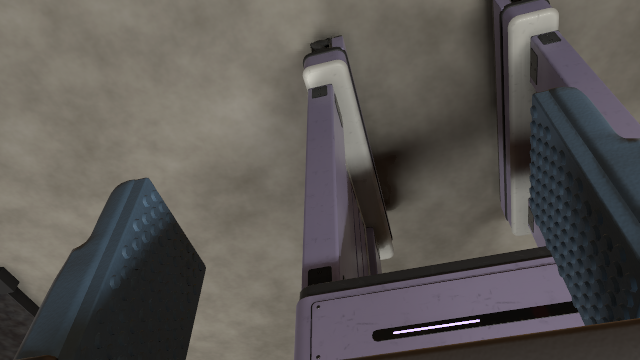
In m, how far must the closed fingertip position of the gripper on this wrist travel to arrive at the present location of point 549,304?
0.53

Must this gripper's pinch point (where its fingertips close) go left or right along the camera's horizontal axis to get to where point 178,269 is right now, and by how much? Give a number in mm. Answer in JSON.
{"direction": "left", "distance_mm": 45}

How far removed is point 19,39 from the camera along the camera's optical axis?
51.12 inches

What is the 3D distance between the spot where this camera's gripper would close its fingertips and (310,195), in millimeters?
749

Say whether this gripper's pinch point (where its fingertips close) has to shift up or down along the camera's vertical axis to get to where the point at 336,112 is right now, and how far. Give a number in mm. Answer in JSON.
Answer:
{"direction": "up", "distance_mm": 158}

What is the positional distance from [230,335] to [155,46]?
1397 millimetres

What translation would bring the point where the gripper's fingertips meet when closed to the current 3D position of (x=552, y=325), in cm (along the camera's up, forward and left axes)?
(-15.9, 41.7, -25.3)

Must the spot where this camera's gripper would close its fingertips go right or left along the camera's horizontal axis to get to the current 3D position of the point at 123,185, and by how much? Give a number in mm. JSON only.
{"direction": "left", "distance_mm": 57}

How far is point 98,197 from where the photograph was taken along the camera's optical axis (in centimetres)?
166.9

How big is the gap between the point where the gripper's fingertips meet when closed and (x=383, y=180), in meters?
1.50

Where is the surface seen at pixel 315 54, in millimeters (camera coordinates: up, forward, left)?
(302, 1184, 11)

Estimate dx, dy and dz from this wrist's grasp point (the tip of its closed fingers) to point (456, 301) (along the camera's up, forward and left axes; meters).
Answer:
(-0.145, 0.471, -0.160)

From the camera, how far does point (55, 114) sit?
145.2 centimetres

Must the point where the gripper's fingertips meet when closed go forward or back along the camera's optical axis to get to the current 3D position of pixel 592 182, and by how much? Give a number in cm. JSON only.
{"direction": "back", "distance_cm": 4.4}

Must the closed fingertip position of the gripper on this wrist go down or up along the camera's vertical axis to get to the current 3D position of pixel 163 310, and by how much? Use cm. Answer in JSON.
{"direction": "down", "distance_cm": 2.9}

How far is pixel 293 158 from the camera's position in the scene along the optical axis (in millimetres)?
1561

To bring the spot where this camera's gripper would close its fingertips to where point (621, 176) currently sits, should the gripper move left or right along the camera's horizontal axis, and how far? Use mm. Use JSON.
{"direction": "right", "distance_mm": 46}

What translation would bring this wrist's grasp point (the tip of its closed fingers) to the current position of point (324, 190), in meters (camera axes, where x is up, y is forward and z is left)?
(-0.015, 0.749, -0.001)

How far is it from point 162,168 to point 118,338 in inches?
61.32

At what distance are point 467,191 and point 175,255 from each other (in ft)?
5.29
